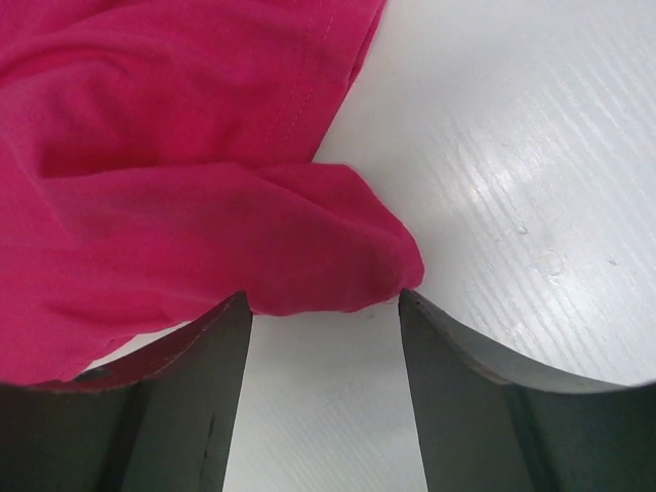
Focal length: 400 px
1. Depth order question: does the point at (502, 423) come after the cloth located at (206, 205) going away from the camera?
no
